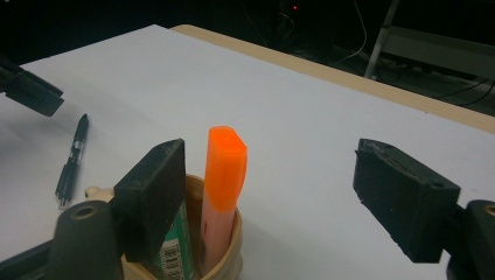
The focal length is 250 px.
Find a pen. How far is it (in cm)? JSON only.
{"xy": [64, 190], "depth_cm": 24.1}
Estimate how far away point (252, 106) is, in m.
0.362
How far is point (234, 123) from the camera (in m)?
0.335
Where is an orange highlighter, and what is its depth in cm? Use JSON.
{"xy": [228, 148], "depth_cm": 11.9}
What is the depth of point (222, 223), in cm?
14.2
